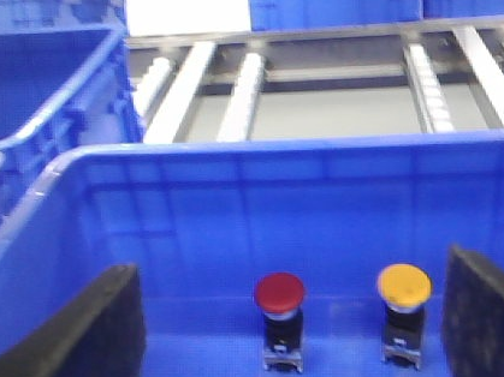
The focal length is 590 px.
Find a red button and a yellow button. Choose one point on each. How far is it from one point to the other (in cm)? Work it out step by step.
Red button: at (279, 293), depth ≈ 43.0 cm
Yellow button: at (405, 287), depth ≈ 42.3 cm
Offset across the image ≈ 9.1 cm
Depth offset = 43.0 - 42.3 = 0.7 cm
Straight-line distance = √(offset across the image² + depth offset²) = √(9.1² + 0.7²) = 9.1 cm
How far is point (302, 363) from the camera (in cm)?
46.2
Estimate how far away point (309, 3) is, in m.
1.32
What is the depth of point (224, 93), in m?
1.05
